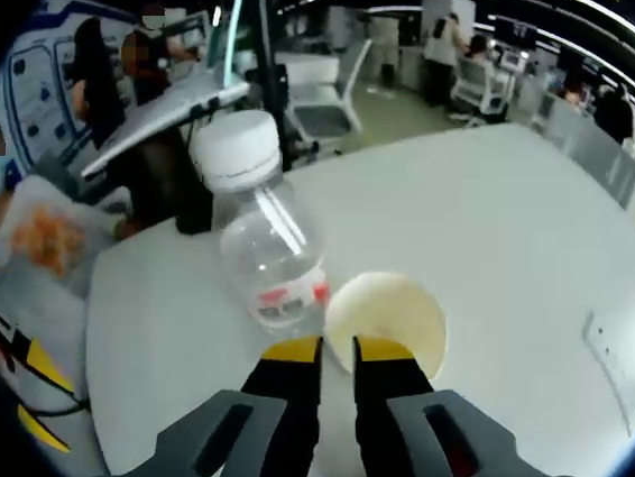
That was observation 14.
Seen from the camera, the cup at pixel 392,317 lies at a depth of 0.13 m.
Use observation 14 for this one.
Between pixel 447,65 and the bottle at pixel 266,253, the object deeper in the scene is pixel 447,65.
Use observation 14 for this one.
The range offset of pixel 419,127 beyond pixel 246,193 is 1.96 m.
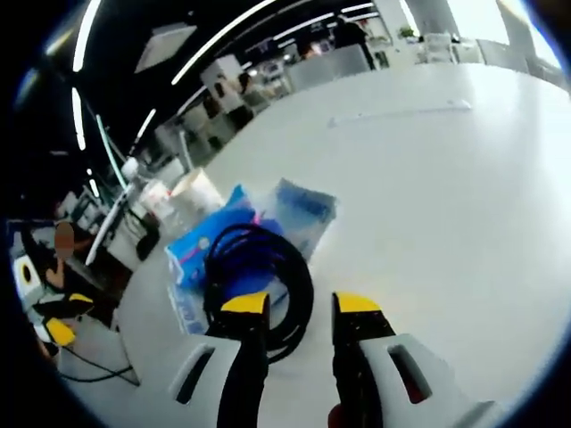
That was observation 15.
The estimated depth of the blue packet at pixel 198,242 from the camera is 0.21 m.
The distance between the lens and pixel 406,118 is 0.25 m.
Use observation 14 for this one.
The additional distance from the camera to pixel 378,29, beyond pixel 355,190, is 2.28 m.
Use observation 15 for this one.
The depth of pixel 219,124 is 3.65 m.
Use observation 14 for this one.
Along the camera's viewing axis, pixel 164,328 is 0.20 m out.
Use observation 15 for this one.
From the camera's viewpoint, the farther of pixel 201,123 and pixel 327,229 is pixel 201,123.
